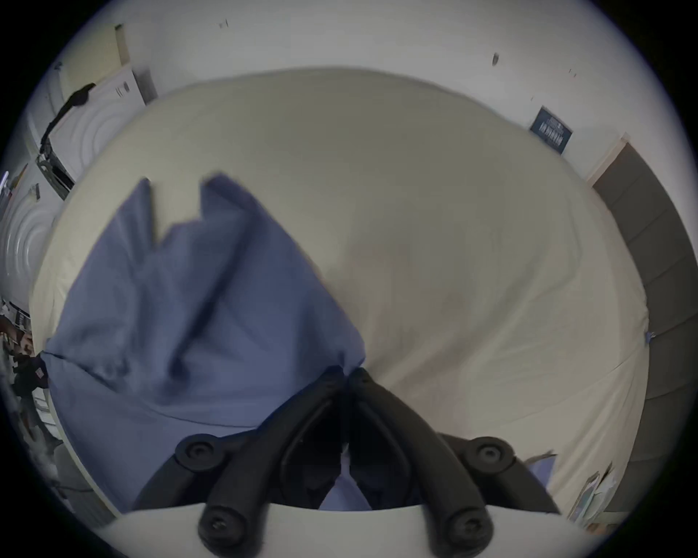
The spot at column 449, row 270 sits 0.14 m from the camera.
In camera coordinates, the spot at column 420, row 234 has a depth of 0.15 m.
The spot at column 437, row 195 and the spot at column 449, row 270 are 0.07 m apart.
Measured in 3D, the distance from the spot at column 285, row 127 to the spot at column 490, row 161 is 0.27 m.
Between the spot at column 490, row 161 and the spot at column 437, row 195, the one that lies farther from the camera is the spot at column 490, row 161.
